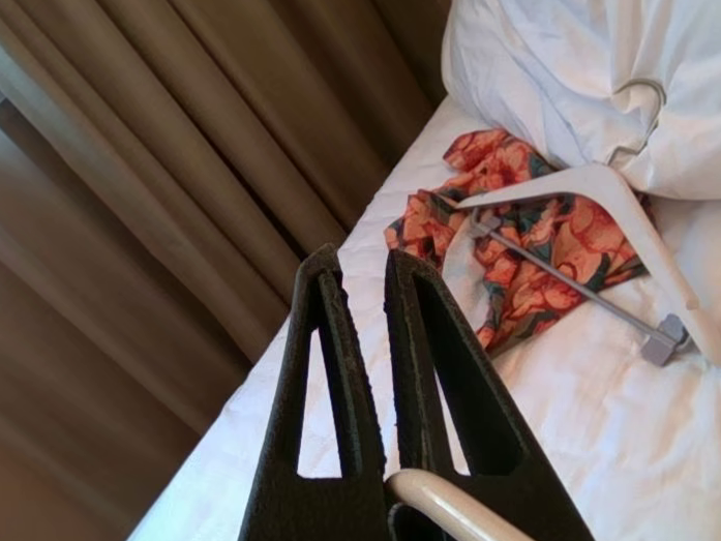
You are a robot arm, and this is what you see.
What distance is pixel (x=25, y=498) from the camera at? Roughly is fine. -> Along the camera's viewing axis, pixel (x=25, y=498) is 141 cm out.
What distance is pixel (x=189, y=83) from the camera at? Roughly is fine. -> Along the camera's viewing axis, pixel (x=189, y=83) is 155 cm out.
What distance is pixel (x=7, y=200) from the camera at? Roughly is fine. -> Along the camera's viewing axis, pixel (x=7, y=200) is 141 cm out.
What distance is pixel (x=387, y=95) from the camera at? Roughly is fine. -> Along the camera's viewing axis, pixel (x=387, y=95) is 193 cm out.
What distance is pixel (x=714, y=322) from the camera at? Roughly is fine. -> Along the camera's viewing axis, pixel (x=714, y=322) is 65 cm out.
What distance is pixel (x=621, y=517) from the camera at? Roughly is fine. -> Along the camera's viewing axis, pixel (x=621, y=517) is 57 cm out.
